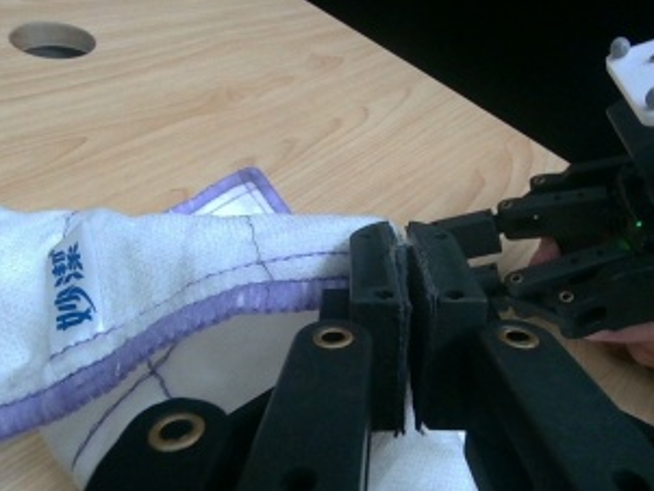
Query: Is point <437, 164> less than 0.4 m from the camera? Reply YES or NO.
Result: YES
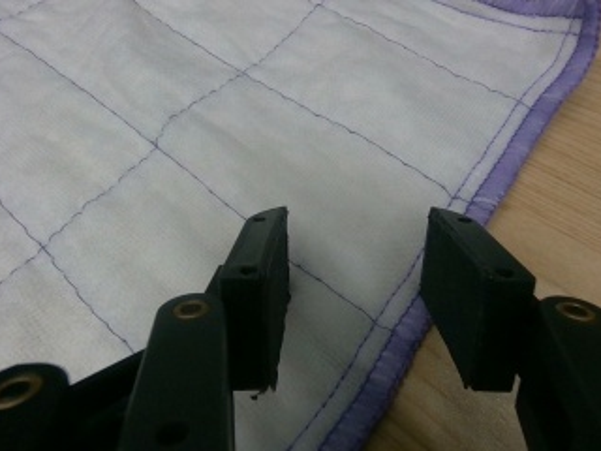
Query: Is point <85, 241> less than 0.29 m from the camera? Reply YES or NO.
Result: YES
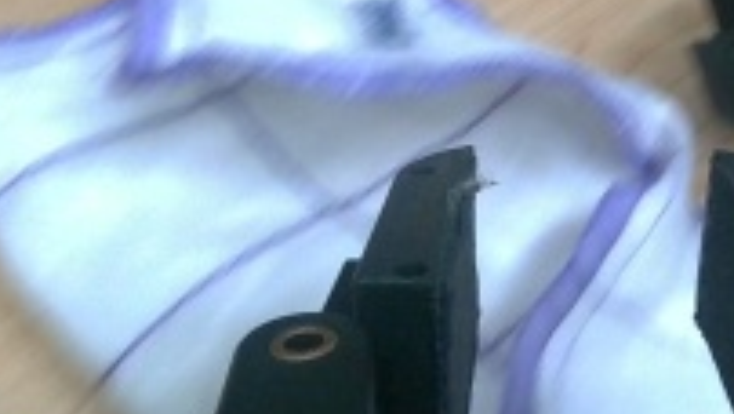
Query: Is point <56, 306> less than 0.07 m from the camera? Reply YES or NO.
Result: NO
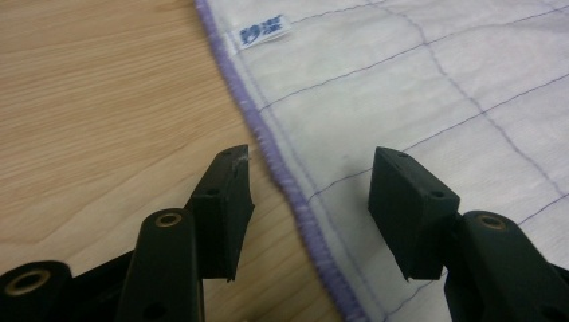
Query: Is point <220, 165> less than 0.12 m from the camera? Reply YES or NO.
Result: YES
